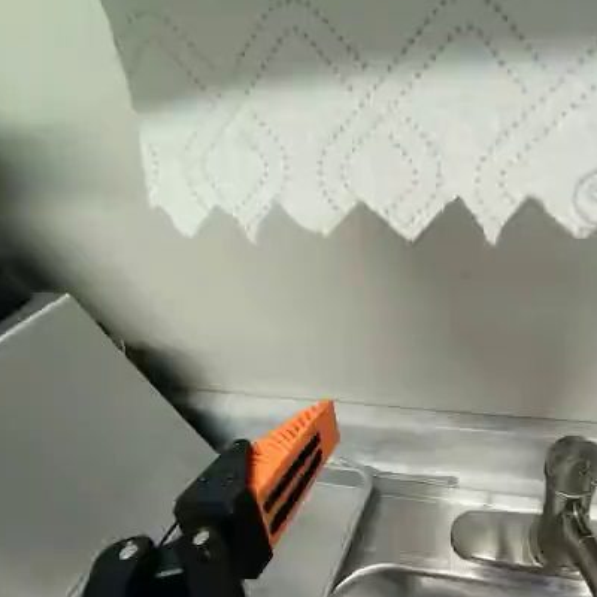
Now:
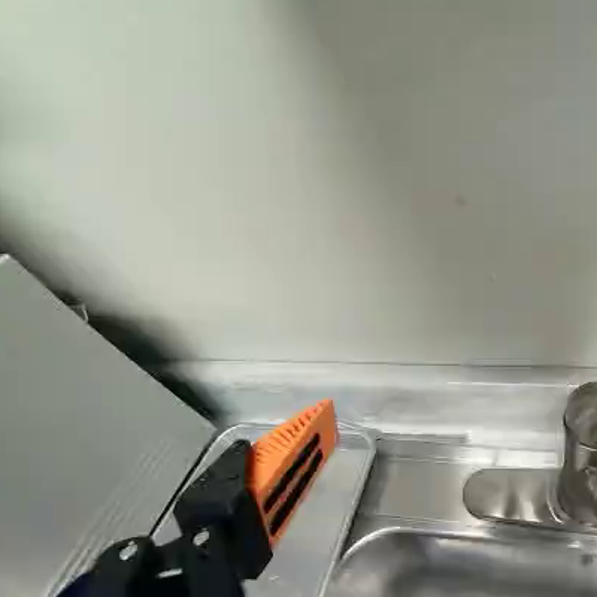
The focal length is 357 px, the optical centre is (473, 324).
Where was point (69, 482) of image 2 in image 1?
[88, 503]
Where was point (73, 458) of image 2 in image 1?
[95, 480]
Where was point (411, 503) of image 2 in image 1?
[400, 541]
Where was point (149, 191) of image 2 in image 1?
[202, 249]
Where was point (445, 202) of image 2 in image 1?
[454, 278]
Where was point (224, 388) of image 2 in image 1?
[234, 419]
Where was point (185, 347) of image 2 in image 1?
[202, 377]
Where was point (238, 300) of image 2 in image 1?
[260, 342]
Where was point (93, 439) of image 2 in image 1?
[114, 463]
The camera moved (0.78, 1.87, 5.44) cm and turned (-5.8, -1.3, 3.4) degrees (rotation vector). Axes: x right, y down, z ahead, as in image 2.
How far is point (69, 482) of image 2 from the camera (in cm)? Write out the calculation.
Same point in image 1: (88, 503)
Lens distortion: too large to triangulate
Estimated depth ~ 32.8 cm
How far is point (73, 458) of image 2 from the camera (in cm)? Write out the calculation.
Same point in image 1: (95, 480)
Lens distortion: too large to triangulate
Estimated depth ~ 33.2 cm
